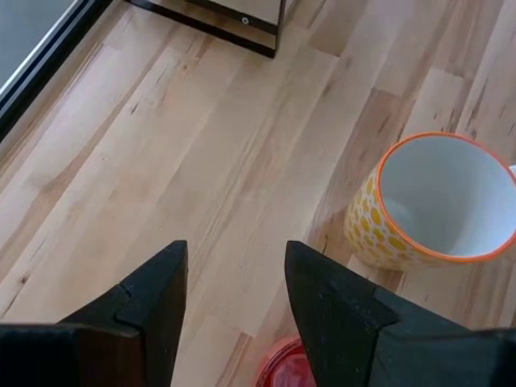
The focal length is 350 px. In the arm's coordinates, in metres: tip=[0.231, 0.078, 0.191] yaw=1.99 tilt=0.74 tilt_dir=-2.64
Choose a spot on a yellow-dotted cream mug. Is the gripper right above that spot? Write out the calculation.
Yellow-dotted cream mug: at (435, 213)
Where the gripper would land: (240, 307)
Error right in the picture ≈ 0.159 m
Error up in the picture ≈ 0.068 m
Picture right, in the arm's axes = (cos(yaw), sin(yaw)) = (cos(1.99), sin(1.99)) = (-0.407, 0.913)
Picture up, in the arm's axes = (-sin(yaw), cos(yaw)) = (-0.913, -0.407)
Move = error right × picture right + error up × picture up = 0.159 × (-0.407, 0.913) + 0.068 × (-0.913, -0.407) = (-0.127, 0.117) m
Target = tip + move = (0.231, 0.078) + (-0.127, 0.117) = (0.104, 0.195) m
Length of the move = √((-0.127)² + 0.117²) = 0.173 m
Lined up (within 0.02 m)? 0.173 ≥ 0.02, so no
